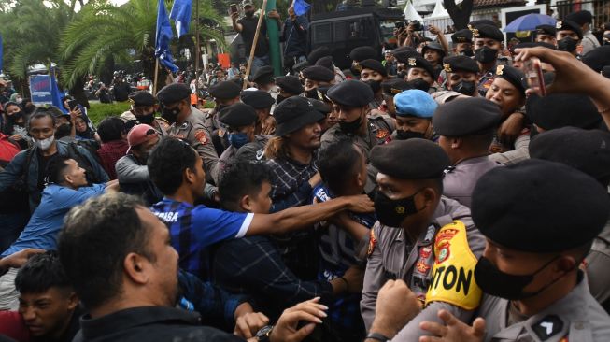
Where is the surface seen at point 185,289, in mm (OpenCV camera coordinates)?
(-630, 622, 2998)

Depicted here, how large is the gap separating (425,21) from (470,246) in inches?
964

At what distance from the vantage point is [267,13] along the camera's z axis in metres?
10.5

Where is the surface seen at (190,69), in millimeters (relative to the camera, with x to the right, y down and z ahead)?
(-5661, -4993, 28047)

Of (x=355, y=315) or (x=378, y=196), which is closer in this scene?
(x=378, y=196)

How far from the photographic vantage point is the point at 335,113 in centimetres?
487

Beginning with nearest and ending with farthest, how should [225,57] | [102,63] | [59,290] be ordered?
[59,290], [102,63], [225,57]

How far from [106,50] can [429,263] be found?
15497 millimetres

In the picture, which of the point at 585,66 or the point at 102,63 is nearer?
the point at 585,66

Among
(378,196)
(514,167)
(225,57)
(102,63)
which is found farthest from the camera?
(225,57)

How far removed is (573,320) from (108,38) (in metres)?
15.9

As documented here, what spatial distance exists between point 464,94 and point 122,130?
346cm

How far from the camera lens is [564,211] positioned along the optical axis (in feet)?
5.30

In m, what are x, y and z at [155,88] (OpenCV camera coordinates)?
(-2.41, -1.33, 9.16)

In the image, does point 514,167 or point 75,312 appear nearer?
point 514,167

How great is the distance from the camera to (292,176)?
12.9ft

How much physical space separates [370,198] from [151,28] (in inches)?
523

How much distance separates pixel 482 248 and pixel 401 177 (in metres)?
0.52

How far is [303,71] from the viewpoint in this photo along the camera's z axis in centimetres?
697

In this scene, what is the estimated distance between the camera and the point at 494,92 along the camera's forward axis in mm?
4273

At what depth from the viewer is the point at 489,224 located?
1.73 metres

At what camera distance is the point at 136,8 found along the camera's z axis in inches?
614

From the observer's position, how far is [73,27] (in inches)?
627
